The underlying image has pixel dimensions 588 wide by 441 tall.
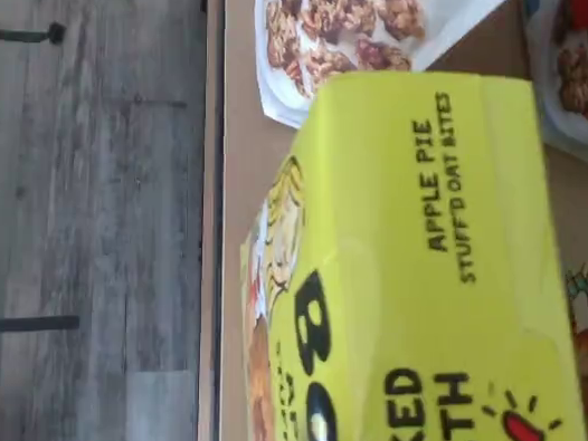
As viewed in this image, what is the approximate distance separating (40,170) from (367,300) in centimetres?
98.5

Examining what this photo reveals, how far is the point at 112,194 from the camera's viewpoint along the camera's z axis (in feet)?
3.361

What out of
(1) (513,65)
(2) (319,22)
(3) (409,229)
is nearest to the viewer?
(3) (409,229)

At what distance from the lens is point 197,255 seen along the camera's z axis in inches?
40.02

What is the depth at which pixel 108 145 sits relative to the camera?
1047mm

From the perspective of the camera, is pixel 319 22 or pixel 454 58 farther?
pixel 454 58

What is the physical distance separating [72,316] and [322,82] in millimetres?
800

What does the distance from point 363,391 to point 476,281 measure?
2.9 centimetres

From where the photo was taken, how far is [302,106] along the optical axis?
0.914 ft

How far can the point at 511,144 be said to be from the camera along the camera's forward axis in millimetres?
135

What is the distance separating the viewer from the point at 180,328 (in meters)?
0.981

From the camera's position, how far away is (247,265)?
252mm

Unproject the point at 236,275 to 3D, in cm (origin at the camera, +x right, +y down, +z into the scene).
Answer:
(-2.4, 2.3, 28.1)

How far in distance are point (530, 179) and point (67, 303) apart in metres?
0.923

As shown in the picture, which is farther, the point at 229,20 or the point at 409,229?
the point at 229,20

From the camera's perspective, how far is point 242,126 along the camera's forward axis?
11.88 inches

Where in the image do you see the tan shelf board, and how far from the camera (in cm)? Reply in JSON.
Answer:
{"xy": [240, 163], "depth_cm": 29.7}

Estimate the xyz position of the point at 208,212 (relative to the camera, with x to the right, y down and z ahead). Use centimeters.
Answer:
(-12.2, -1.1, 95.9)
